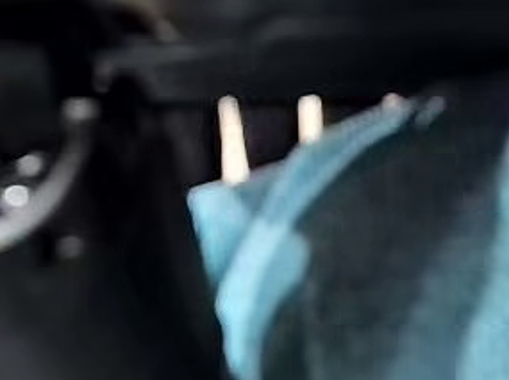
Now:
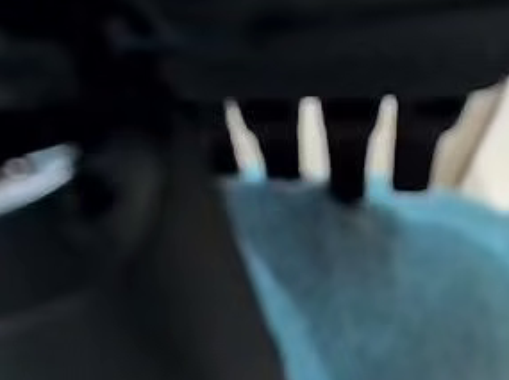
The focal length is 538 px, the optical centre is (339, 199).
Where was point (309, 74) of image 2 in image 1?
on the gripper
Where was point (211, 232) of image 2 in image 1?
on the gripper
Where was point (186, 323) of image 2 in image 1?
on the gripper
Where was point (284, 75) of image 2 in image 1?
on the gripper
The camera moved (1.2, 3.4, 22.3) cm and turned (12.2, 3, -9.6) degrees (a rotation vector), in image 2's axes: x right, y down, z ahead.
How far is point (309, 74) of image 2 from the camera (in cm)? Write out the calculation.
Same point in image 1: it moves with the camera, so can't triangulate
Depth by eye ≈ 6.8 cm
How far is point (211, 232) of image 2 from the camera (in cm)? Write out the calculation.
Same point in image 1: it moves with the camera, so can't triangulate
Depth by eye ≈ 6.7 cm
